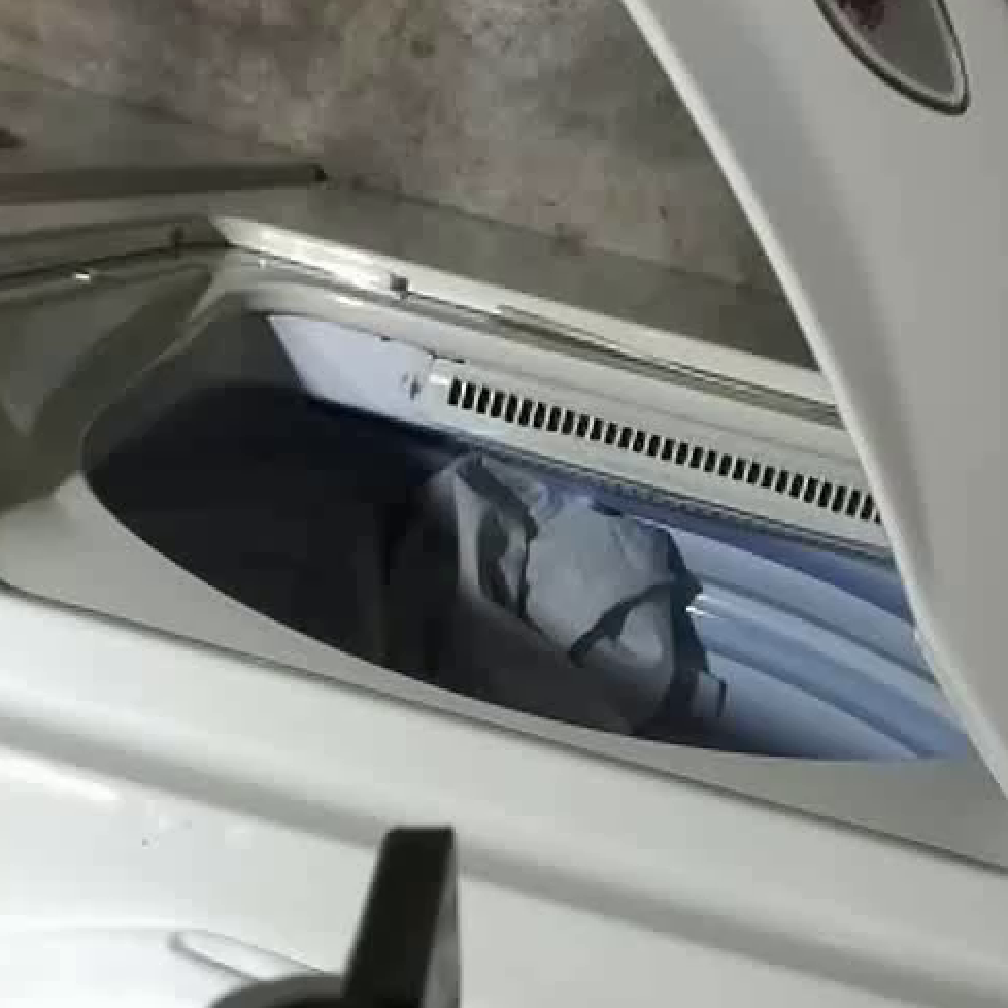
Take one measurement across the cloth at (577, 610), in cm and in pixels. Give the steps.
Physical size ≈ 21.8 cm
Opposite edges: (397, 550), (697, 650)
Apparent size = √((697 − 397)² + (650 − 550)²) = 316 px
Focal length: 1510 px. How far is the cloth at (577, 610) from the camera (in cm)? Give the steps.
Depth = focal length × physical size / apparent size = 1510 × 21.8 / 316 = 104.2 cm
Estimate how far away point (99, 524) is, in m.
0.598
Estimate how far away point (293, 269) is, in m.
0.914
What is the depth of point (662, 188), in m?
1.277
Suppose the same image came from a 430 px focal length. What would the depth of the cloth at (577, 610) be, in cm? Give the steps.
Depth = focal length × physical size / apparent size = 430 × 21.8 / 316 = 29.7 cm
